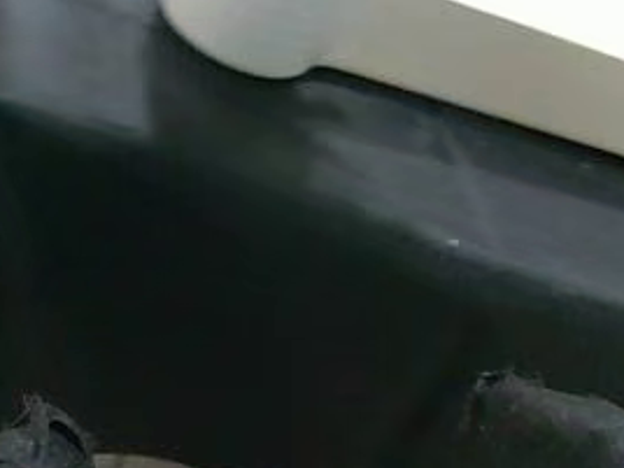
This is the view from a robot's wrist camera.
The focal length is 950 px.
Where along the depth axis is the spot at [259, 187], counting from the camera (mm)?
The camera sees the spot at [259, 187] at a depth of 272 mm.

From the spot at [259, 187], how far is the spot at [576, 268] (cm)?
A straight line from the spot at [259, 187] to the spot at [576, 268] would be 12 cm long.

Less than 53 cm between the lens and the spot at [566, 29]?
yep

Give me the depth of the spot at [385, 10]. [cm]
The distance from the camera to the spot at [385, 10] is 33 cm.

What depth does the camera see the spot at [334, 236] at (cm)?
The range from the camera to the spot at [334, 236] is 29 cm.

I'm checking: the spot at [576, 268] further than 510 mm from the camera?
nope

